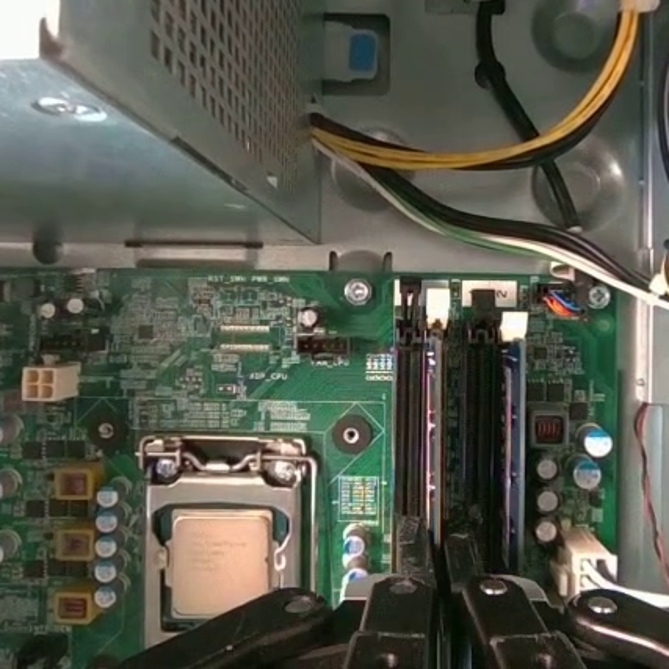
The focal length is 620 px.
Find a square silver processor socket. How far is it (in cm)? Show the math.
Position in the image: (220, 550)
Edge pixels: (168, 564), (271, 564)
Apparent size = 271 - 168 = 103 px
True size ≈ 3.1 cm
Depth = focal length · true size / apparent size = 620 · 3.1 / 103 = 18.7 cm
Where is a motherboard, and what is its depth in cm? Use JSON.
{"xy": [143, 450], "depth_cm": 18.4}
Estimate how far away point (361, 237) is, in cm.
19.7
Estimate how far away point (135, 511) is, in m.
0.185
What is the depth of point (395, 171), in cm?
17.9
